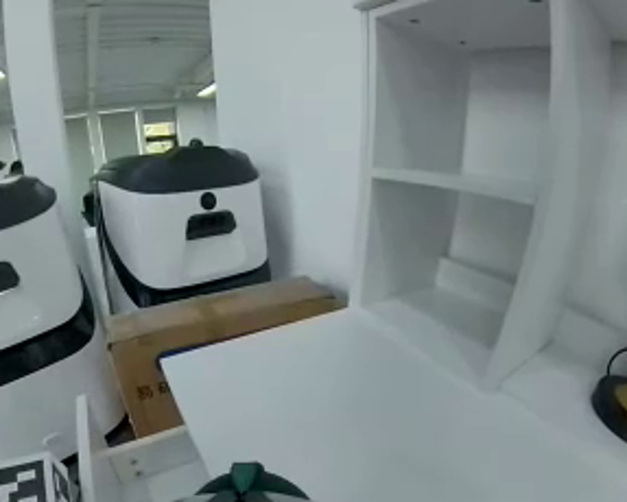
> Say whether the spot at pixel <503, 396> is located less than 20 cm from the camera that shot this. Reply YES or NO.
NO
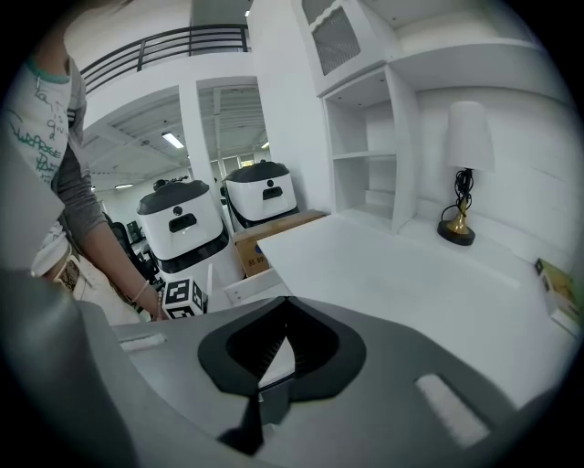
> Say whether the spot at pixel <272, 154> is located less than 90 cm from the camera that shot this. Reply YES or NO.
NO
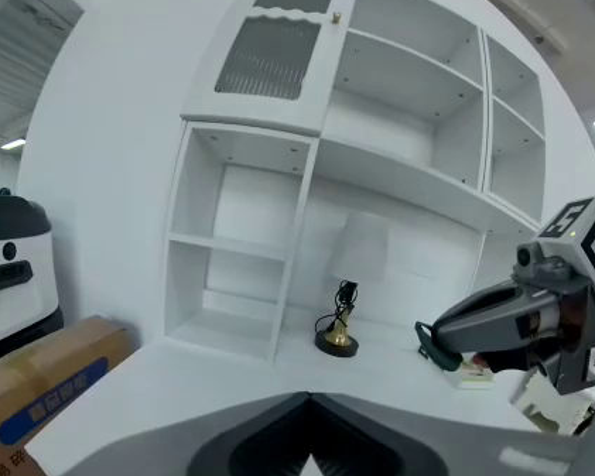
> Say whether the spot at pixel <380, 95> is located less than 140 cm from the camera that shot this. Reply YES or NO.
YES
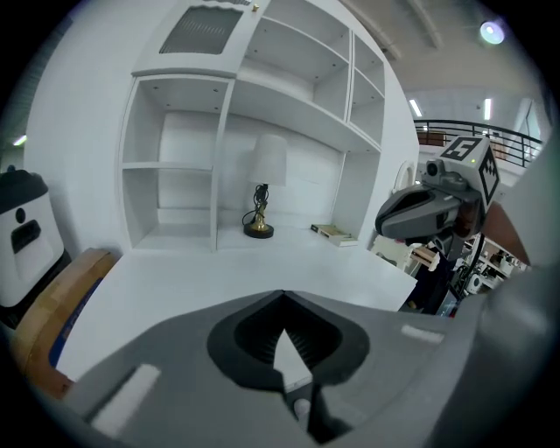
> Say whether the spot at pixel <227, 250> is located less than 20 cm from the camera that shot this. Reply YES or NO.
NO
